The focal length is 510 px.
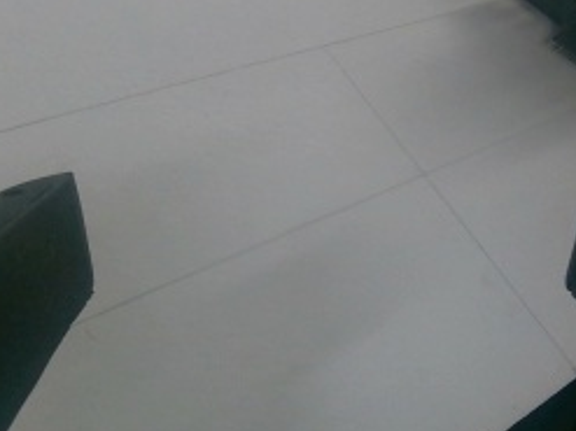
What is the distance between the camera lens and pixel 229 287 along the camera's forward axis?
0.195 meters

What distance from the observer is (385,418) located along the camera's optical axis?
17.8 cm

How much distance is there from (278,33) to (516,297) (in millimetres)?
179

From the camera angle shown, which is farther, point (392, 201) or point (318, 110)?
point (318, 110)

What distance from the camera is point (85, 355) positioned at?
0.172 metres

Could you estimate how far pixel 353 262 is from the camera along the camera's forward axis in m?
0.210

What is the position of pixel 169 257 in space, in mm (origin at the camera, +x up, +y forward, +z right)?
(-16, 197, -46)

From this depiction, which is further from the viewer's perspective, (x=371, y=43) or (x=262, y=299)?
(x=371, y=43)

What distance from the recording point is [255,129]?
239 millimetres

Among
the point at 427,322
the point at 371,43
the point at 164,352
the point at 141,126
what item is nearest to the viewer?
the point at 164,352

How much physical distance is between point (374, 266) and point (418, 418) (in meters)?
0.062

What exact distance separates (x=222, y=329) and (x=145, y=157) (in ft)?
0.276

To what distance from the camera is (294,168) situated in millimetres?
231

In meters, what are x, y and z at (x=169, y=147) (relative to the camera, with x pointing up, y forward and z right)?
(0.029, 0.225, -0.052)

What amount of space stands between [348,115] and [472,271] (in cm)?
9.6

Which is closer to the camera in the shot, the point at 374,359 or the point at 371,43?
the point at 374,359

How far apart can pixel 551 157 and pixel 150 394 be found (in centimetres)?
22.7

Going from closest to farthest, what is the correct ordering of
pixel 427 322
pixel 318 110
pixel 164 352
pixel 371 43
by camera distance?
1. pixel 164 352
2. pixel 427 322
3. pixel 318 110
4. pixel 371 43

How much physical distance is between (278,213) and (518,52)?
19.4 centimetres

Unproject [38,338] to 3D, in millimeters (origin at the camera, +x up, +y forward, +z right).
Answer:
(-19, 76, -38)

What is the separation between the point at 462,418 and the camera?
0.600 feet

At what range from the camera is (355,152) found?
242mm

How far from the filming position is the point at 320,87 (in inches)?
10.28
